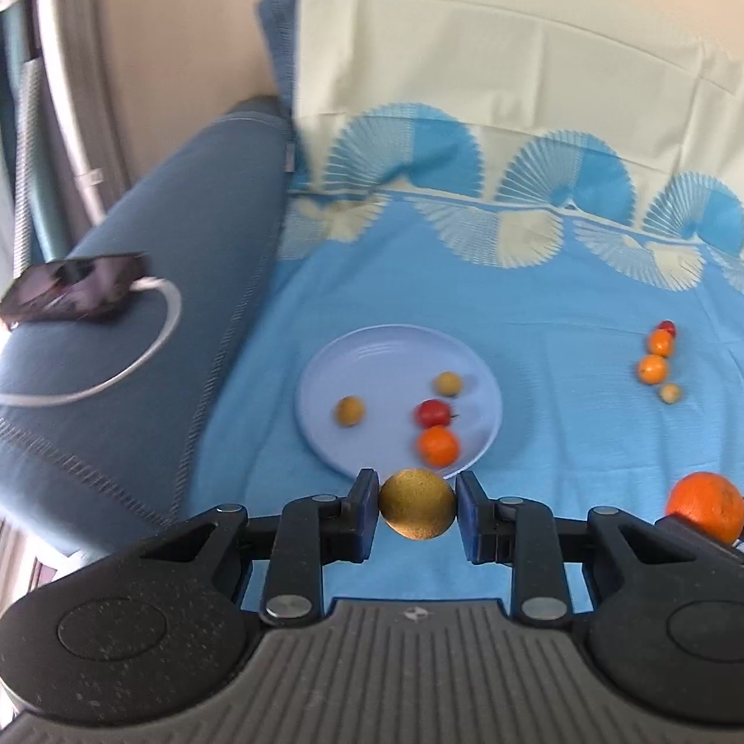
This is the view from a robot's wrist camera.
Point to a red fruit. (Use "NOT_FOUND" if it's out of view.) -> [433, 413]
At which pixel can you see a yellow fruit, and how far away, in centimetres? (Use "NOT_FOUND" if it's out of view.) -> [417, 505], 12.8 cm
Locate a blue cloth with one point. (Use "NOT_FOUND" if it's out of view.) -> [549, 406]
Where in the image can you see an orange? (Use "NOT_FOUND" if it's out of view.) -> [438, 445]
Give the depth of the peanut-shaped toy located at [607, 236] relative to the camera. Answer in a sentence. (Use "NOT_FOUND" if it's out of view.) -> NOT_FOUND
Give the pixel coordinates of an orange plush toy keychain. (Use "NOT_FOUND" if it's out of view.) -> NOT_FOUND
